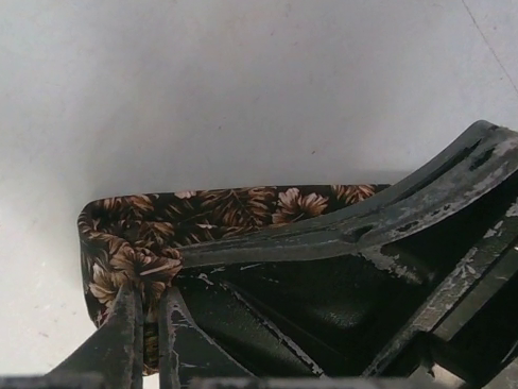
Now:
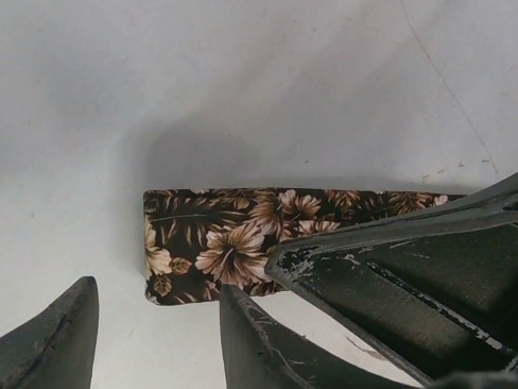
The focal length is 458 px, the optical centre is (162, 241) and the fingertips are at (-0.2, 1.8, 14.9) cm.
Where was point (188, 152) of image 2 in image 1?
[170, 148]
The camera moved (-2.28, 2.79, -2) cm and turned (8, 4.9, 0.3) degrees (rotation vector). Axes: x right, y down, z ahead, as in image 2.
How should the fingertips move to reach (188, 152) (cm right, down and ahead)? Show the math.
Same point in image 1: (170, 148)
Lens distortion: small
Without the rotation = (170, 148) rotated by (-8, -4.9, -0.3) degrees = (131, 213)
Shift in y = 213 - 152 = 61 px
Pixels from centre = 213 - 241 = -28 px
Depth = (focal length · move down - pixels from centre · move ahead) / shift = (458 · 2.79 - (-28) · (-2)) / 61 = (1277.82 - 56) / 61 = 1221.82 / 61 = 20.0 cm
Right of the camera = (x - centre x) · depth / focal length = (188 - 162) · 20.0 / 458 = 1.1 cm
Down from the camera = (y - centre y) · depth / focal length = (152 - 241) · 20.0 / 458 = -3.9 cm
From the fingertips = (right, down, depth) - fingertips = (1.1, -3.9, 20.0) - (-0.2, 1.8, 14.9) = (1.3, -5.7, 5.1) cm
Is that point where the fingertips would close? no
